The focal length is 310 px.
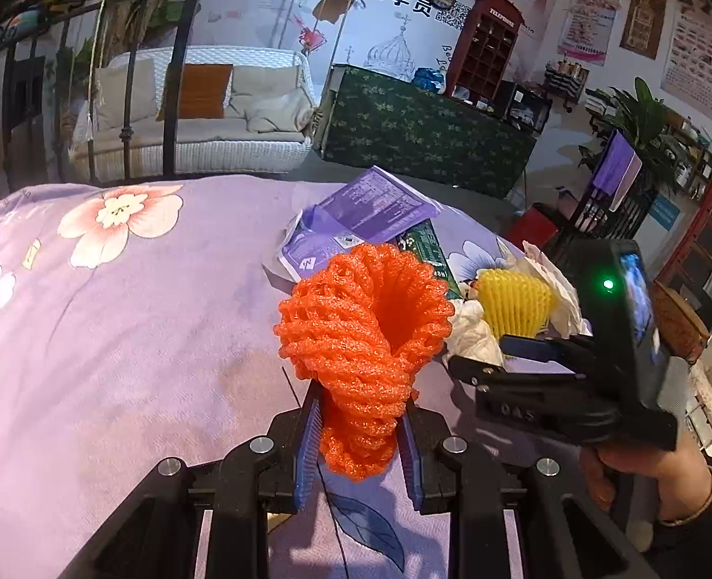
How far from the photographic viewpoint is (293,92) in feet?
4.391

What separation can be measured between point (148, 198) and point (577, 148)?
10.065 feet

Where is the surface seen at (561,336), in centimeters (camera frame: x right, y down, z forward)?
(22.4, 4.8, 28.3)

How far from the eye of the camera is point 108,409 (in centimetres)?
13.7

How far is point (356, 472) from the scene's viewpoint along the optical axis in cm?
9.9

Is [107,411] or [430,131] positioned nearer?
[107,411]

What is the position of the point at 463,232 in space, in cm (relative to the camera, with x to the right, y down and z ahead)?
(15.4, -8.4, 42.6)

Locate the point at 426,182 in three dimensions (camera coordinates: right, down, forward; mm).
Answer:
(570, -875, 2384)

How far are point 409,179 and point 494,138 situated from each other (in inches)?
37.45

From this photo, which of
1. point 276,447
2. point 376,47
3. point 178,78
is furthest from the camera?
point 376,47

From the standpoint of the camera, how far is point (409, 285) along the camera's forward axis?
5.10 inches

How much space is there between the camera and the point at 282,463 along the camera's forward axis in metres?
0.068

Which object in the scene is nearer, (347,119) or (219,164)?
(219,164)

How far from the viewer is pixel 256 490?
5.7 centimetres

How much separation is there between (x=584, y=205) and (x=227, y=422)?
1737 mm

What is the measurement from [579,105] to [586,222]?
161.0cm

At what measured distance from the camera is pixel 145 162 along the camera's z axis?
0.993 m

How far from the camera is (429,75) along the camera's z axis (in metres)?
2.116

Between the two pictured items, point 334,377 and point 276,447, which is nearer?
point 276,447

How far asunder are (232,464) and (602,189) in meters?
1.819

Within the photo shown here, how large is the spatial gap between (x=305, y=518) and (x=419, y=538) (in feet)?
0.222

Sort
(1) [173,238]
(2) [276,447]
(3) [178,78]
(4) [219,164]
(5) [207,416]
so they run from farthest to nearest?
(4) [219,164] → (3) [178,78] → (1) [173,238] → (5) [207,416] → (2) [276,447]

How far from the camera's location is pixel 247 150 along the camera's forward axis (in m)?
1.152
